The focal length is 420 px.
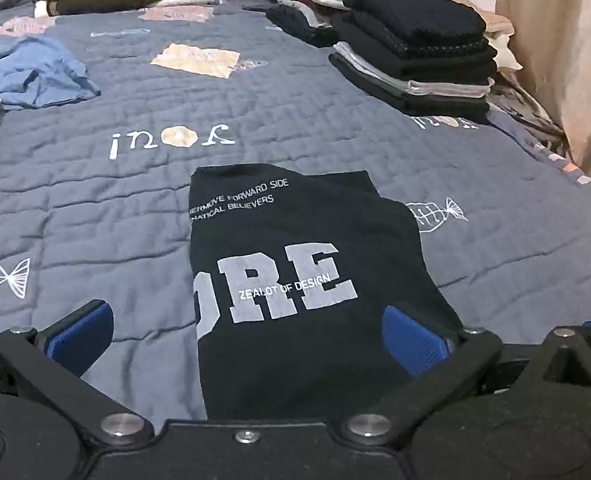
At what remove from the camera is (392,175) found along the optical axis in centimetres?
62.4

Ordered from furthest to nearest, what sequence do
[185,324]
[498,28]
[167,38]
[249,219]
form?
1. [498,28]
2. [167,38]
3. [249,219]
4. [185,324]

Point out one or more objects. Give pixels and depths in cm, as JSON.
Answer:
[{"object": "black T-shirt", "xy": [292, 269], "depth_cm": 39.2}, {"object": "crumpled blue garment", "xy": [27, 72], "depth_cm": 66.1}, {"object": "grey quilt", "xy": [101, 196], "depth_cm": 49.2}]

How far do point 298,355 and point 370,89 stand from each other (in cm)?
70.3

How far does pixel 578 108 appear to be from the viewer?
125.9 centimetres

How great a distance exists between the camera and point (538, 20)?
132.8 cm

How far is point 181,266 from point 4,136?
42.1cm

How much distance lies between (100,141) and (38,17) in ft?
3.28

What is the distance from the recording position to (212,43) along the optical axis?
1034mm

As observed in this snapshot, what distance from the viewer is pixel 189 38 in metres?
1.05

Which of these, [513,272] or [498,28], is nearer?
[513,272]

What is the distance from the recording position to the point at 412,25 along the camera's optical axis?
72.5 centimetres

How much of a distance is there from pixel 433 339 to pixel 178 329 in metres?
0.30

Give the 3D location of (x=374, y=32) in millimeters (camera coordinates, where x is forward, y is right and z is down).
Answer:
(827, 182, -443)

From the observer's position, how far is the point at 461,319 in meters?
0.43

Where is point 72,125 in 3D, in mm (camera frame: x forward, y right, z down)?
(610, -368, -186)

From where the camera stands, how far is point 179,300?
1.296 feet

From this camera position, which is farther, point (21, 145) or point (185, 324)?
point (21, 145)
